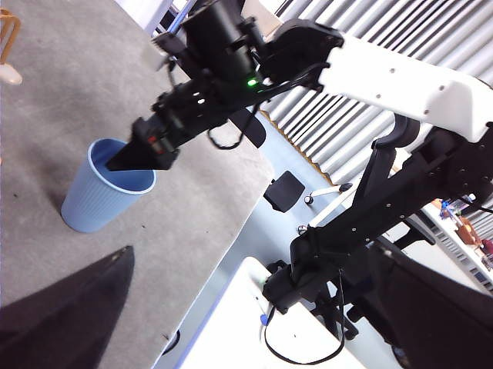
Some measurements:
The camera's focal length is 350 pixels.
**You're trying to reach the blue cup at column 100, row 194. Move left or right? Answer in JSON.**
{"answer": "left"}

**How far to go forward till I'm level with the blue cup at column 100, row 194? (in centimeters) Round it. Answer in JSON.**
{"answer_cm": 25}

